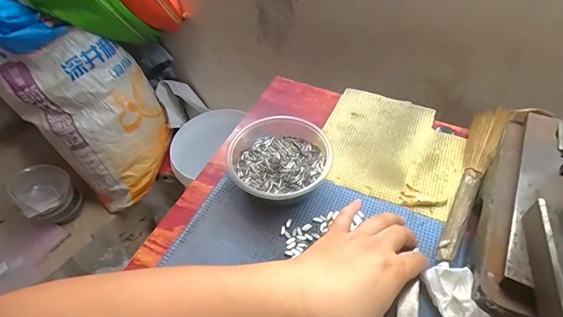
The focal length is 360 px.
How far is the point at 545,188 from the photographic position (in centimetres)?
31.8

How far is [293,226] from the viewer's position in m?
0.388

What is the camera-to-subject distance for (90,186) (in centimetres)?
102.0

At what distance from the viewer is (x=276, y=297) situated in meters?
0.248

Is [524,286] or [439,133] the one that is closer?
[524,286]

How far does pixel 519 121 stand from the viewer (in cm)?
38.2

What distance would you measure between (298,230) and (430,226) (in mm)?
140

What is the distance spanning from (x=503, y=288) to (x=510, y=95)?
41.2 cm

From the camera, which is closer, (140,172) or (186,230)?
(186,230)

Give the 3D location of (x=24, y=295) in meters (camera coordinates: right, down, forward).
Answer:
(-0.184, 0.098, 0.259)

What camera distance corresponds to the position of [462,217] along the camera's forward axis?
369 mm

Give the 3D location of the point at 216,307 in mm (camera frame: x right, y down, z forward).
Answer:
(-45, 103, 248)

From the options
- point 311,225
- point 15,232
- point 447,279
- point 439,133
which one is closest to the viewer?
point 447,279

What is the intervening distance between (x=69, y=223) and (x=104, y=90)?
0.414 metres

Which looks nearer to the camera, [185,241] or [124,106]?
[185,241]

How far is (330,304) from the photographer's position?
0.254 metres

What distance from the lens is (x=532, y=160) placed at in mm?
334

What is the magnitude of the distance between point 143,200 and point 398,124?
2.676 feet

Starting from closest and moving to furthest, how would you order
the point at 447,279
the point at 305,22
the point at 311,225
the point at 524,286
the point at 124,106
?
the point at 524,286
the point at 447,279
the point at 311,225
the point at 305,22
the point at 124,106

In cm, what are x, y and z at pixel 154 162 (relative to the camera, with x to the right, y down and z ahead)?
(-35.9, 1.2, 102.3)

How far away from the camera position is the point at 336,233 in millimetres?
319

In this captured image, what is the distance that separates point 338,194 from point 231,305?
7.95 inches

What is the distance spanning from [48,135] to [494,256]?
1.006 meters
